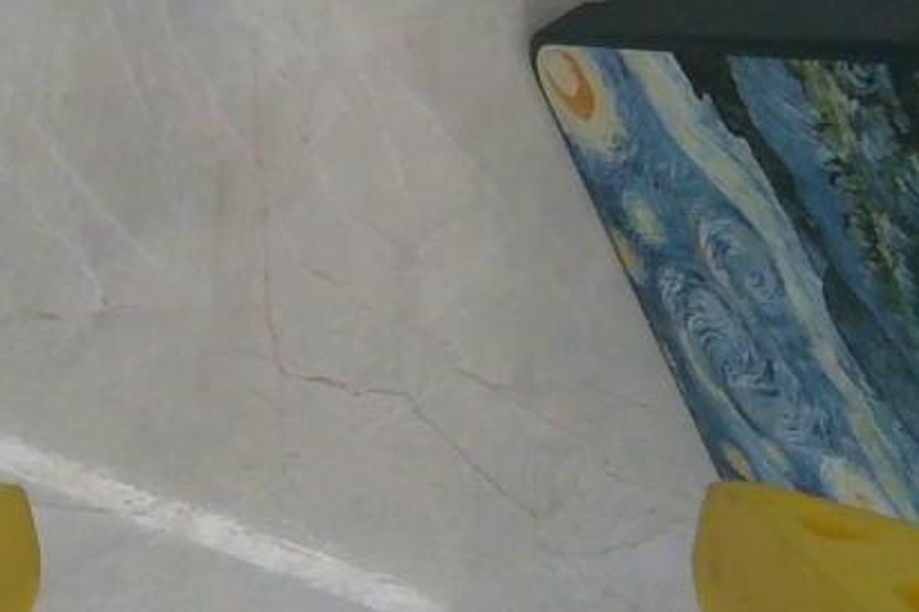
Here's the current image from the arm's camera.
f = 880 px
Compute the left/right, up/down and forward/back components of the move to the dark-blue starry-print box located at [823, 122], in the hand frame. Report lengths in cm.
7.1 centimetres right, 2.3 centimetres up, 5.9 centimetres forward
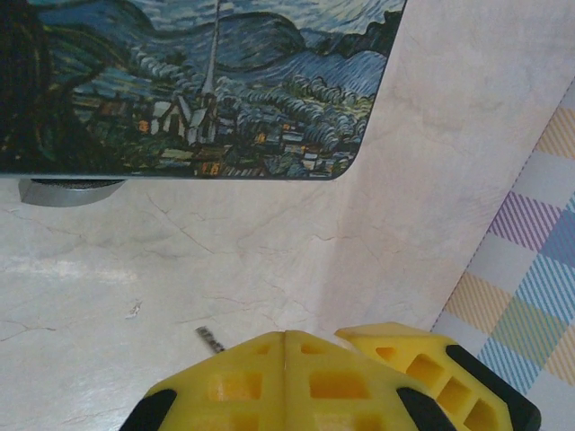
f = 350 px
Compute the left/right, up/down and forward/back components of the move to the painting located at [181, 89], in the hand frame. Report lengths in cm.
2.5 centimetres left, 6.3 centimetres up, 2.1 centimetres forward
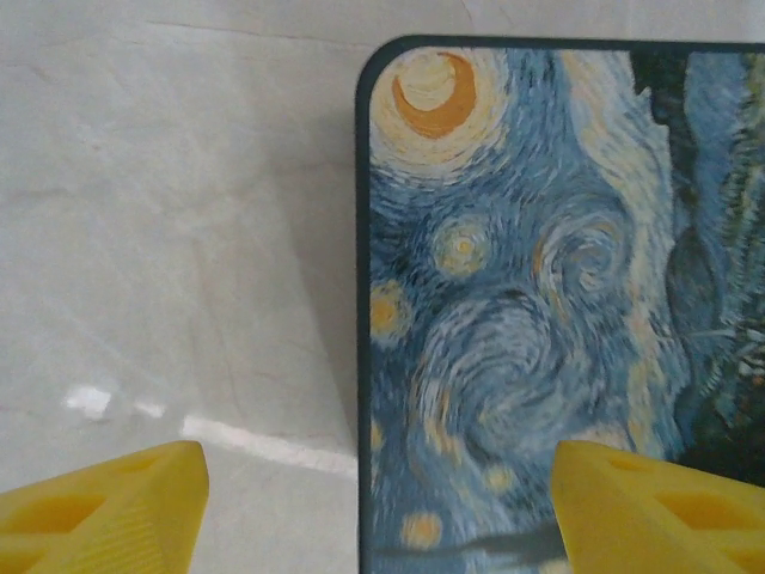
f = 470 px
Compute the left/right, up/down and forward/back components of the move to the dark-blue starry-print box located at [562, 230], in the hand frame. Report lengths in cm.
4.9 centimetres right, 3.1 centimetres up, 5.1 centimetres forward
